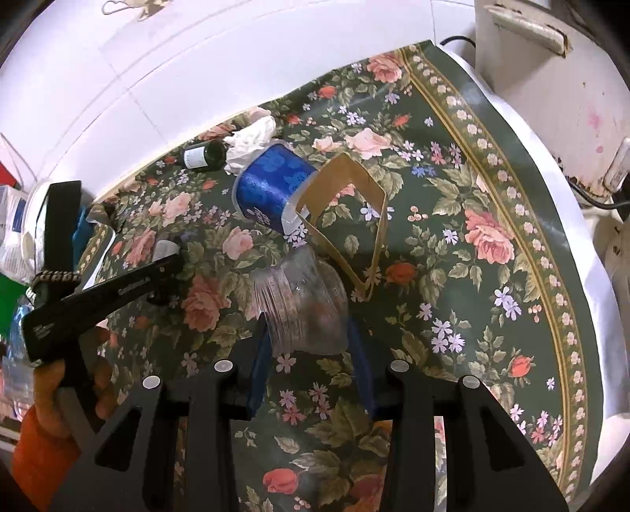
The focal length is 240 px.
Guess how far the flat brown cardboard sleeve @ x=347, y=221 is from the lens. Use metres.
about 0.201 m
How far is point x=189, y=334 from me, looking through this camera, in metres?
about 0.188 m
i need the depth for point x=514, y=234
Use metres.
about 0.152 m
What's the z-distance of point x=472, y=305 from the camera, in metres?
about 0.141 m
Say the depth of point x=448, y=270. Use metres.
about 0.158 m
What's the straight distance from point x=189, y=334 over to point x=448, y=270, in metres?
about 0.220 m
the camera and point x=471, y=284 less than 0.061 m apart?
no
